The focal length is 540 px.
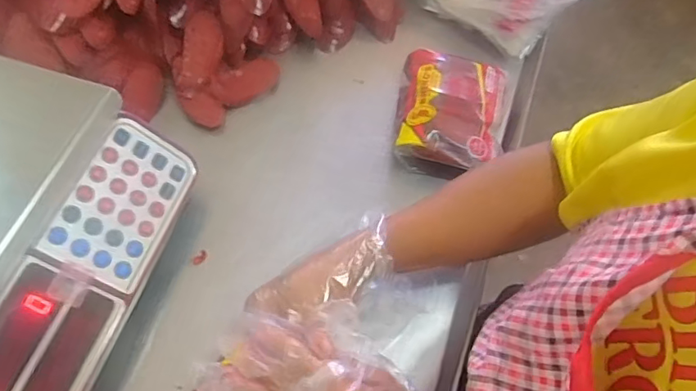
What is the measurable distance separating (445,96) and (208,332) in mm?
313

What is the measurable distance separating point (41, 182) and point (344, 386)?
27.1 centimetres

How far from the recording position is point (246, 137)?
548 mm

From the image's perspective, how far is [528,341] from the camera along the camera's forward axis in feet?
0.95

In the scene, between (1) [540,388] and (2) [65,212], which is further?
(2) [65,212]

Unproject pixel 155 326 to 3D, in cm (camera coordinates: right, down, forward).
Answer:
(-16.3, 11.1, 45.4)

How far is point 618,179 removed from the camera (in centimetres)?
31.0

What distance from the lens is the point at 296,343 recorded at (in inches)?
13.99

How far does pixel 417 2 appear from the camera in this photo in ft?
2.08

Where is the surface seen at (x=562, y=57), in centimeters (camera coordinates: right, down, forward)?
(78.4, -50.5, 196.0)

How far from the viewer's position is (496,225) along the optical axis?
0.40m

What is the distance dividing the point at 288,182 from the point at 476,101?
20.5 centimetres

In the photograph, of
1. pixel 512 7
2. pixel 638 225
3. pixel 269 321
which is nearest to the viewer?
pixel 638 225

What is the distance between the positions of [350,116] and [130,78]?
0.23 meters

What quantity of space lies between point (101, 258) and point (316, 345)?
0.19m

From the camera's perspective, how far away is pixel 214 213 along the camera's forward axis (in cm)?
50.9

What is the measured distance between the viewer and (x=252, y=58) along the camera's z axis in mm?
610

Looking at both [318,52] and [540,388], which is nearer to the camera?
[540,388]

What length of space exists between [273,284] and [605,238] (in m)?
0.22

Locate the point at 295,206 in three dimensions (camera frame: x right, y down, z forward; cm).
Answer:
(-5.1, 1.1, 52.2)

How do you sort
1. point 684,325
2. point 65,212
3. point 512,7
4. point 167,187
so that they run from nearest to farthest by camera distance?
point 684,325 → point 65,212 → point 167,187 → point 512,7

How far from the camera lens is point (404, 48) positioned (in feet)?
2.06

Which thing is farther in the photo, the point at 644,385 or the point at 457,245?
the point at 457,245
